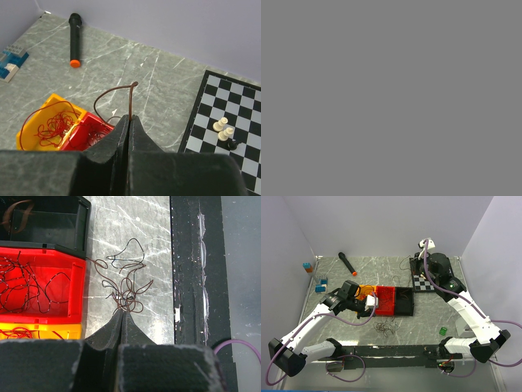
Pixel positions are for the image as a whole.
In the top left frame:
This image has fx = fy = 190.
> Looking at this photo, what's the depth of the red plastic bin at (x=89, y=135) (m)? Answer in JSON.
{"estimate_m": 0.526}
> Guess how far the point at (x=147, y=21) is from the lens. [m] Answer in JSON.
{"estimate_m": 0.603}
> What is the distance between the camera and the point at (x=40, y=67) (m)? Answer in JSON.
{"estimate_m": 0.670}
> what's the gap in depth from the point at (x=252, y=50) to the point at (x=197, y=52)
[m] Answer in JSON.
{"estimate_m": 0.100}
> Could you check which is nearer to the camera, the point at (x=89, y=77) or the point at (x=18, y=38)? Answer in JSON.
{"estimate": "point at (x=89, y=77)"}
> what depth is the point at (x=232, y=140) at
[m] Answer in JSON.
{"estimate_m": 0.477}
